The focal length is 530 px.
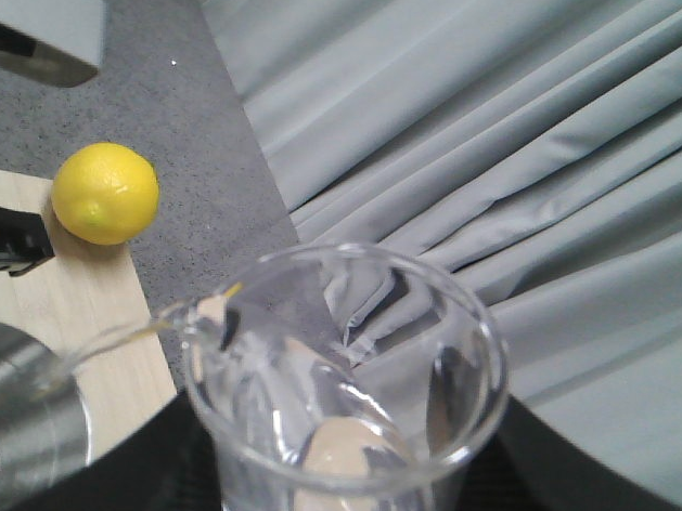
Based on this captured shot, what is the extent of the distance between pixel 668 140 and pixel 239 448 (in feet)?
1.99

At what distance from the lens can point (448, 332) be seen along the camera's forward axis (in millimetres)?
90

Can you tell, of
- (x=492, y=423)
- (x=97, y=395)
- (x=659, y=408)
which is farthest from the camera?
(x=659, y=408)

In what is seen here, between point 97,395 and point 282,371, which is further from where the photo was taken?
point 97,395

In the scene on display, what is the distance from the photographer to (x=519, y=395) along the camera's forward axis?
0.63m

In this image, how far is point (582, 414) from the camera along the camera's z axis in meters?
0.61

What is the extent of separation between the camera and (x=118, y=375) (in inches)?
13.89

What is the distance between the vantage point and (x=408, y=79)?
2.244 ft

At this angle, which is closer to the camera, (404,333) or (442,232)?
(404,333)

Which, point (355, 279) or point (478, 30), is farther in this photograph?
point (478, 30)

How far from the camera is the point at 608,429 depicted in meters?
0.59

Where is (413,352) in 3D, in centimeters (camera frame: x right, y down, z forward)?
(1.4, 1.8, 10.2)

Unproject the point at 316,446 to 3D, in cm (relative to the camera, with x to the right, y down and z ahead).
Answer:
(-0.4, 3.2, 9.0)

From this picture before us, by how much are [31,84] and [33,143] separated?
0.219 feet

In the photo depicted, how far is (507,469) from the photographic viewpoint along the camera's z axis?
7.6cm

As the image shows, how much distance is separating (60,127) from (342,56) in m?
0.44

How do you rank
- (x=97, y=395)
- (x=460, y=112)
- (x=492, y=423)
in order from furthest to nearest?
(x=460, y=112) → (x=97, y=395) → (x=492, y=423)

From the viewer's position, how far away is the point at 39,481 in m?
0.16

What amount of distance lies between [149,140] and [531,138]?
42.6 cm

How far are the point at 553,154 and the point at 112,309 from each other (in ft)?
1.56

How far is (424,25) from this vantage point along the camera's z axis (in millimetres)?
709

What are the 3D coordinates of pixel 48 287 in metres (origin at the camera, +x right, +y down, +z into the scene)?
(-0.183, 0.020, 0.337)

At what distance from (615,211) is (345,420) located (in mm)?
548
